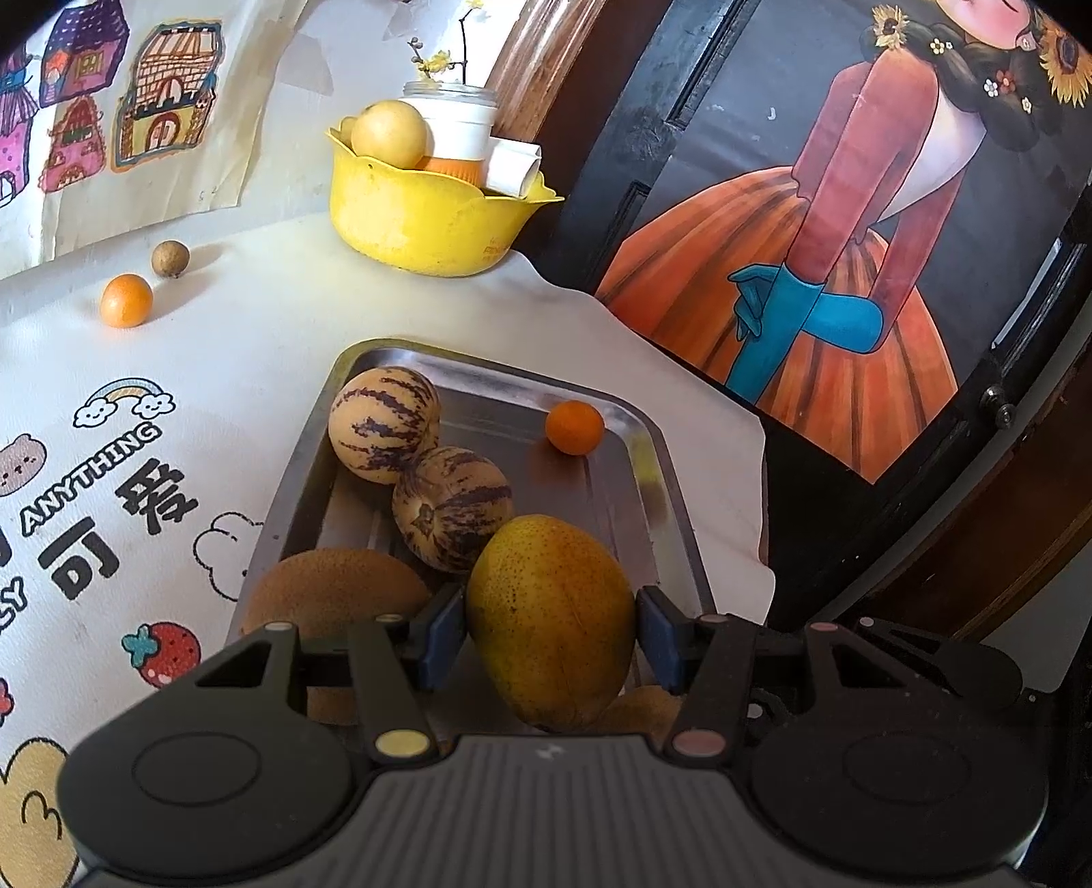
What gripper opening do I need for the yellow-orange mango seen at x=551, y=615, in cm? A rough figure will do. 5 centimeters.
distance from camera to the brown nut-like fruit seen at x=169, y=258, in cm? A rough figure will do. 25 centimeters.
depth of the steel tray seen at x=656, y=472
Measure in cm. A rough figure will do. 30 centimeters.
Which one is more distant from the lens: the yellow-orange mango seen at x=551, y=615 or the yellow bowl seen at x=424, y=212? The yellow bowl.
